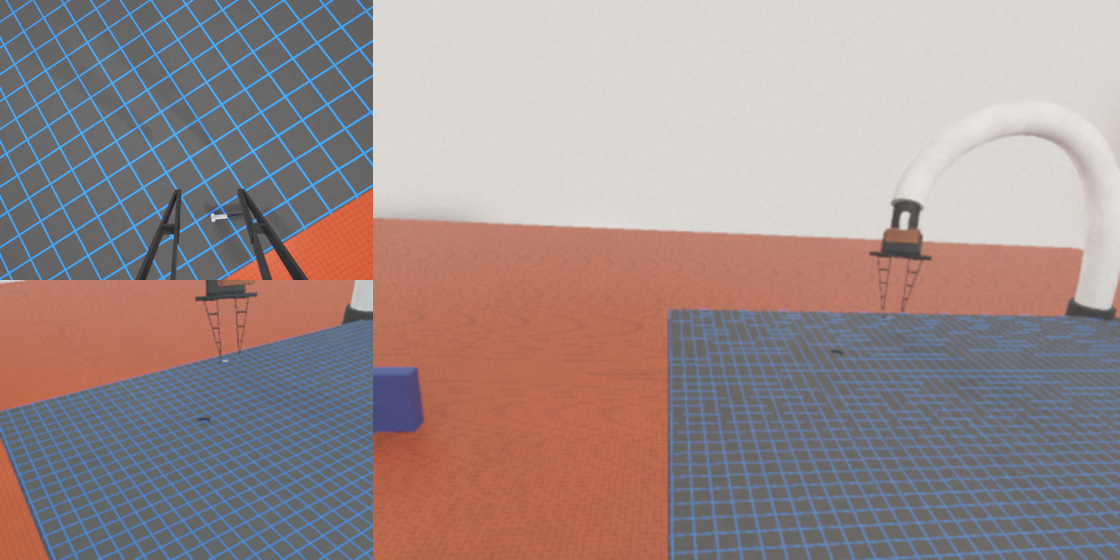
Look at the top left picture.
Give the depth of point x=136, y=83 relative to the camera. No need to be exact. 16 cm.
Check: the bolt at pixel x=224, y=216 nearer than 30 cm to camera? Yes.
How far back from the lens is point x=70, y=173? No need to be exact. 16 cm.
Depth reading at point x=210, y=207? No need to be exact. 15 cm.
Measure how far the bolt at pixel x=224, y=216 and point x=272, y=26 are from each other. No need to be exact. 13 cm.
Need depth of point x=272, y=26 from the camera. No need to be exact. 16 cm.
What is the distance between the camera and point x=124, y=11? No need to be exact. 17 cm.
